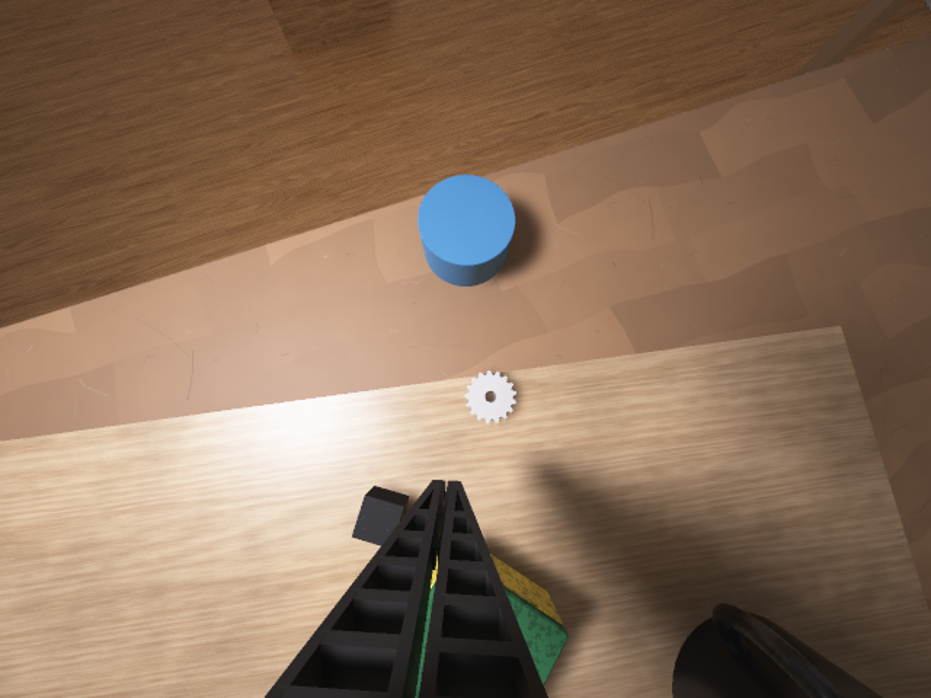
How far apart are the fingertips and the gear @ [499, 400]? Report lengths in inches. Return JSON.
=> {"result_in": 3.5}
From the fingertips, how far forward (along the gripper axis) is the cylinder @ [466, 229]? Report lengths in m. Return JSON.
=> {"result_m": 0.098}
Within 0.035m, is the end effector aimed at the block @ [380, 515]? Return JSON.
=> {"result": false}
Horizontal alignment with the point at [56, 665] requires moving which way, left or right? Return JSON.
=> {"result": "left"}
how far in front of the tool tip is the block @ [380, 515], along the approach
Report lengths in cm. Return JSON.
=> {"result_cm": 4.0}
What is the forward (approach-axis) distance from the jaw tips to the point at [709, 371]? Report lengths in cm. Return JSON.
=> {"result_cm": 10.8}
